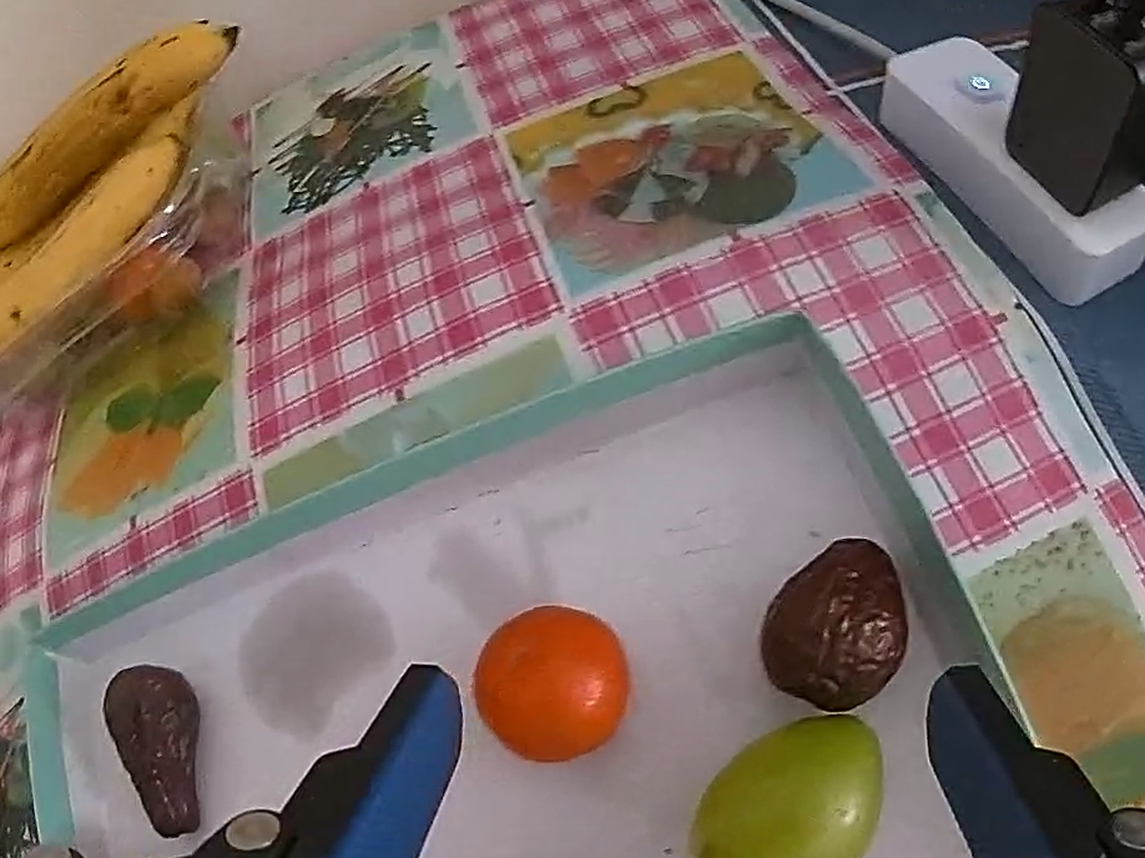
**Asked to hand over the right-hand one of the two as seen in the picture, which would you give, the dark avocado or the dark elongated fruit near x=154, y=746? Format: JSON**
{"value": "the dark avocado"}

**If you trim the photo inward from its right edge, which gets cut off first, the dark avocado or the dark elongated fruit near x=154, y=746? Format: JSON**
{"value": "the dark avocado"}

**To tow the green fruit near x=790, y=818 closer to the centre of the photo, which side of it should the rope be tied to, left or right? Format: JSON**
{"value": "left"}

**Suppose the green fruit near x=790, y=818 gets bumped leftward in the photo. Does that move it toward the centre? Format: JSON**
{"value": "yes"}

